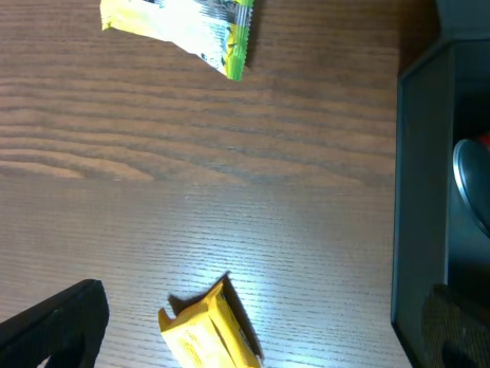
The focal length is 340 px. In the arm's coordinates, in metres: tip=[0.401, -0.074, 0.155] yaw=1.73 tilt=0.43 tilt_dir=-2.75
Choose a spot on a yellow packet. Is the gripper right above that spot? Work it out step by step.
Yellow packet: at (206, 339)
Going straight down, the gripper lands at: (282, 213)
Gap right in the picture ≈ -0.053 m
Gap up in the picture ≈ -0.089 m
Picture right, in the arm's axes = (cos(yaw), sin(yaw)) = (cos(1.73), sin(1.73)) = (-0.159, 0.987)
Picture up, in the arm's axes = (-sin(yaw), cos(yaw)) = (-0.987, -0.159)
Move = gap right * picture right + gap up * picture up = -0.053 * (-0.159, 0.987) + (-0.089) * (-0.987, -0.159) = (0.096, -0.038) m
Target = tip + move = (0.401, -0.074) + (0.096, -0.038) = (0.497, -0.112) m
Length of the move = sqrt(0.096^2 + (-0.038)^2) = 0.103 m
Lined up (within 0.02 m)? 0.103 >= 0.02, so no
